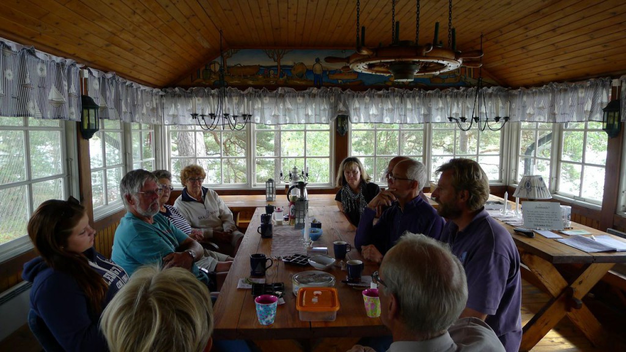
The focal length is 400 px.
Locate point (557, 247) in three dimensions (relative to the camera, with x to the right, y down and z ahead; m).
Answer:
(1.58, 0.46, 2.57)

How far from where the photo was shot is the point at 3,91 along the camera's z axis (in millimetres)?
2293

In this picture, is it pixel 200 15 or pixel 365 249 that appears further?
pixel 200 15

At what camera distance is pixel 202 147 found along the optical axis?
534cm

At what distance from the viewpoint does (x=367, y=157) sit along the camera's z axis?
5.48 meters

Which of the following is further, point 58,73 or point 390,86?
point 390,86

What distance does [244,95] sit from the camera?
500cm

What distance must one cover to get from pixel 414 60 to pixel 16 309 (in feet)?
9.21

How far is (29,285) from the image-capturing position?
8.62 feet

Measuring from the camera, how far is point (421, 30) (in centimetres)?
419

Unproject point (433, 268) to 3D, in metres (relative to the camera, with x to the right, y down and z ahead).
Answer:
(0.29, 0.23, 0.97)

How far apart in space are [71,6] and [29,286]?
72.6 inches

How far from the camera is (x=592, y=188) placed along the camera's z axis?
14.0 ft

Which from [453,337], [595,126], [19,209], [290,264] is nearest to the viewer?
[453,337]

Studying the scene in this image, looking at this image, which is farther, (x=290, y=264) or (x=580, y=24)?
(x=580, y=24)

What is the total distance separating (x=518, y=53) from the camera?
434 centimetres

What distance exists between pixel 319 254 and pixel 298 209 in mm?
753

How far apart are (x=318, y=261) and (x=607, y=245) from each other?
194 centimetres

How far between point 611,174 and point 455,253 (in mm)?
3241

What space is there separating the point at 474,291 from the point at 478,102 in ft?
14.1

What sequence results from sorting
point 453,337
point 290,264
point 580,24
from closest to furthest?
1. point 453,337
2. point 290,264
3. point 580,24

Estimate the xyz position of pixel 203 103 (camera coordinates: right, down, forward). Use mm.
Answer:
(-1366, -907, 4969)

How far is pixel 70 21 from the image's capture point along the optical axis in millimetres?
2631
